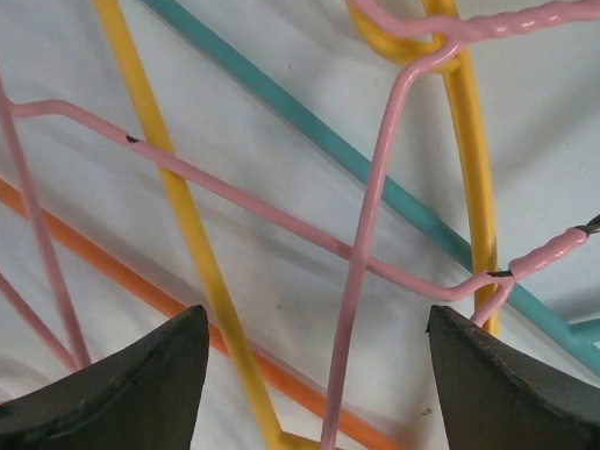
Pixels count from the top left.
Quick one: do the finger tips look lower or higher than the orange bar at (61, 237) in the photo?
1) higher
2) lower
2)

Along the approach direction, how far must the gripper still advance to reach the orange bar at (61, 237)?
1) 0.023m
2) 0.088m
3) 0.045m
3)

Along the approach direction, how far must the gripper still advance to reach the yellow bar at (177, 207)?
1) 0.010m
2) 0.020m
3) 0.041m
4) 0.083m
3)

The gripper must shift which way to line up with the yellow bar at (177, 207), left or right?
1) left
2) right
1)

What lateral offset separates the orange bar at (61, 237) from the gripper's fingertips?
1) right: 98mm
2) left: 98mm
2)

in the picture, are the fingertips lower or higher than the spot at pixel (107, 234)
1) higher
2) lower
2)

